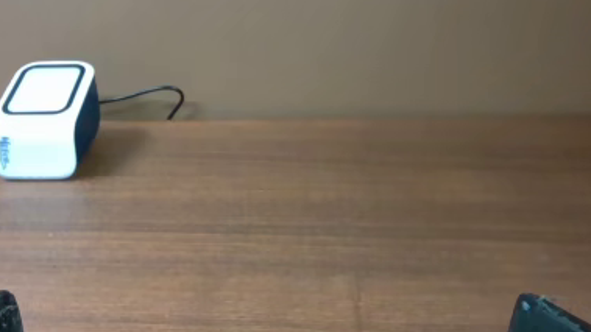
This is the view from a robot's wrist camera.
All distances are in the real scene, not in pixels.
Question: Can you measure pixel (541, 173) to pixel (462, 63)?
Answer: 16.7 cm

Question: Guess how far pixel (31, 55) is from the lens.
Answer: 58.6 cm

Question: Depth to pixel (541, 173), please.
Answer: 51.4 cm

Question: What's the z-distance of pixel (506, 0) from the camera?
Answer: 57.3 cm

Question: Roughly how far is pixel (506, 0) from pixel (58, 102) in the actual scene?
Answer: 50.0 cm

Question: distance camera pixel (462, 63)
Answer: 60.8 cm

